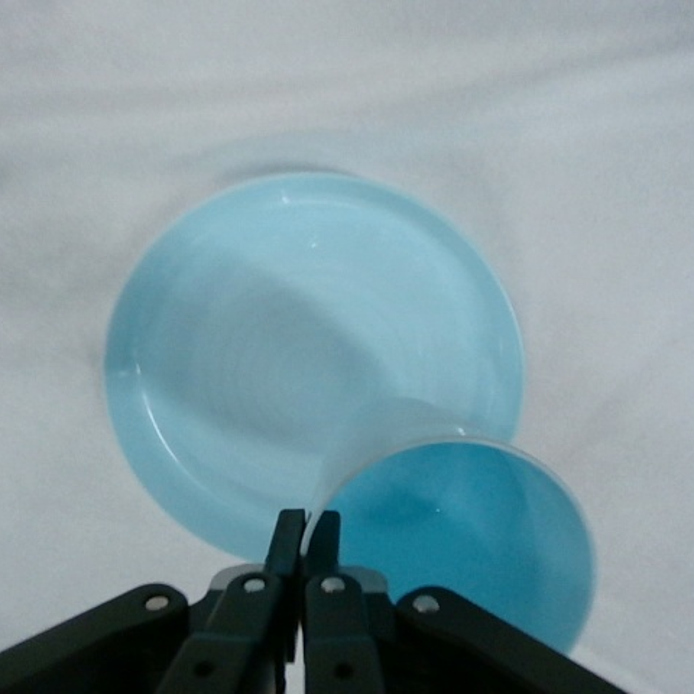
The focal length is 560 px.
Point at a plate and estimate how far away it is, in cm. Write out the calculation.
Pixel: (304, 297)
Edge pixels: (116, 434), (482, 260)
Size in the image = √((482 − 116)² + (434 − 260)²) = 405 px
Real size ≈ 18.6 cm
Distance = focal length × real size / size in the image = 560 × 18.6 / 405 = 25.7 cm
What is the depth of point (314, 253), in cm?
23.9
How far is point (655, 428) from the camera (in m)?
0.264
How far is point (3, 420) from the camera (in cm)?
26.6
